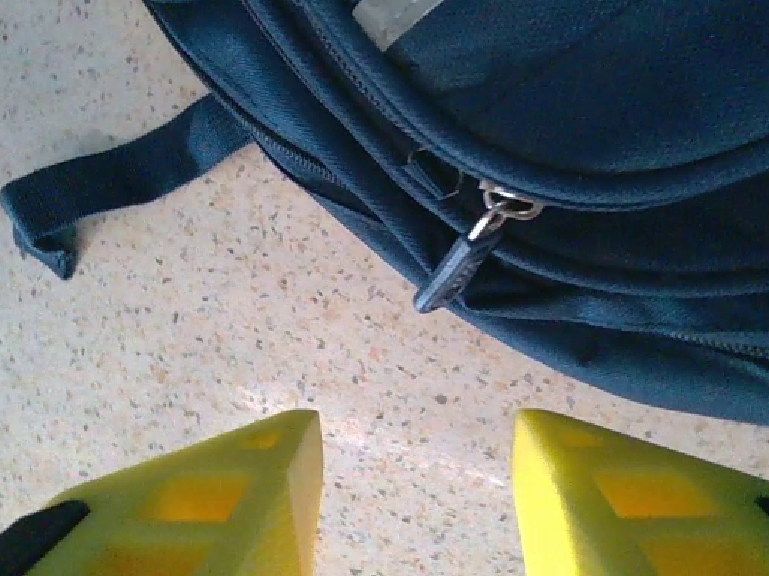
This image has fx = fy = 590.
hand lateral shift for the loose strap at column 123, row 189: Left by 4.1 inches
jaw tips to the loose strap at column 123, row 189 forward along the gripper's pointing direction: 5.0 inches
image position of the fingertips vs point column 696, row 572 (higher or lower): Higher
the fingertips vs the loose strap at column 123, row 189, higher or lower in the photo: Lower
